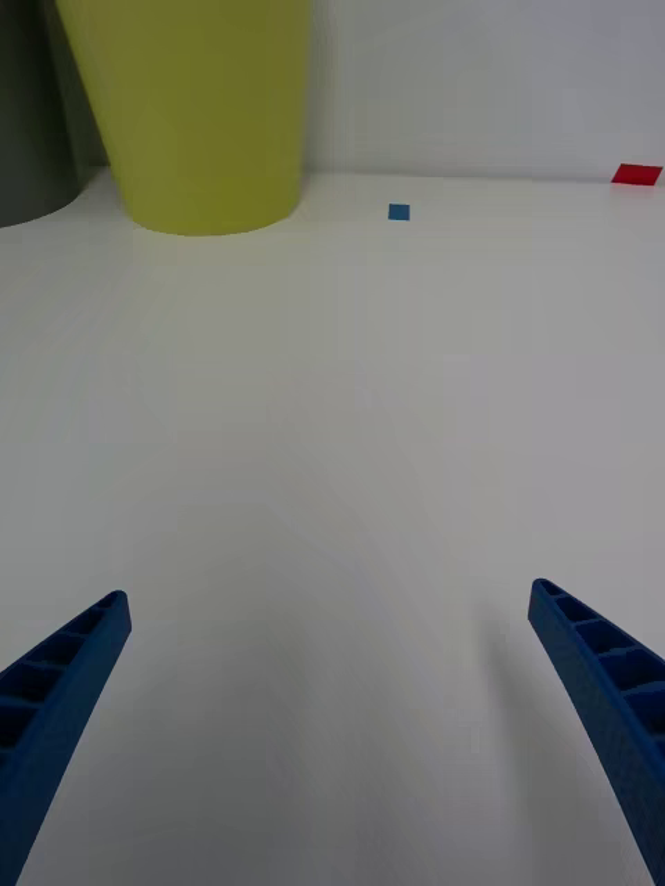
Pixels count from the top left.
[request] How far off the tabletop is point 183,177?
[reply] approx. 0.047 m
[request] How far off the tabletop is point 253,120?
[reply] approx. 0.084 m
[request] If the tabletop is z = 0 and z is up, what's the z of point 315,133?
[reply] approx. 0.037 m
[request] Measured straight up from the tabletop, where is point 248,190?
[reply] approx. 0.034 m
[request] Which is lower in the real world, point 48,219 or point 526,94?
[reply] point 48,219
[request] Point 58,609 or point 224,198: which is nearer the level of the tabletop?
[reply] point 58,609
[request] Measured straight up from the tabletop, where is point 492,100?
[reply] approx. 0.072 m
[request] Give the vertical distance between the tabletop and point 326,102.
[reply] approx. 0.065 m
